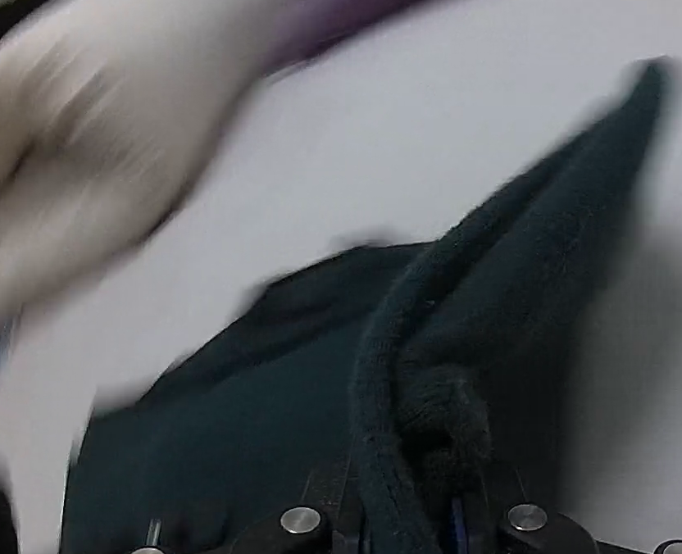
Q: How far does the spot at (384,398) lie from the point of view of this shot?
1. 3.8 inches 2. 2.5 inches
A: 1.
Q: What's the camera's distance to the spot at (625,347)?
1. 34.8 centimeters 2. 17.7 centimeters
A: 2.
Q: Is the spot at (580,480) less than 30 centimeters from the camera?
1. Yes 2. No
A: 1.
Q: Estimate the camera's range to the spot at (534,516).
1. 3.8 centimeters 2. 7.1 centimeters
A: 2.
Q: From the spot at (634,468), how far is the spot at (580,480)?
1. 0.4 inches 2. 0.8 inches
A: 2.
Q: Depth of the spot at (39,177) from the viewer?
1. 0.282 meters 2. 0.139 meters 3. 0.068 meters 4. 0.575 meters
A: 4.
